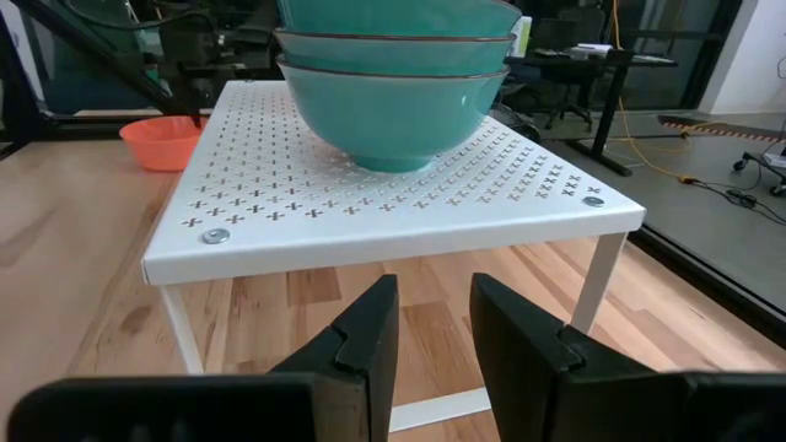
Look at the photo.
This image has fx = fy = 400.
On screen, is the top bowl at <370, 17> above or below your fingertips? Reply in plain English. In the picture, the top bowl at <370, 17> is above the fingertips.
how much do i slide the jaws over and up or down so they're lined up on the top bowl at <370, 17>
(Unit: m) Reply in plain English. Needs 0.023 meters to the left and 0.077 meters up to point at the top bowl at <370, 17>.
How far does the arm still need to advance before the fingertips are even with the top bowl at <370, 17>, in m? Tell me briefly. 0.075 meters forward.
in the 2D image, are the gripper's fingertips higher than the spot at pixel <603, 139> No.
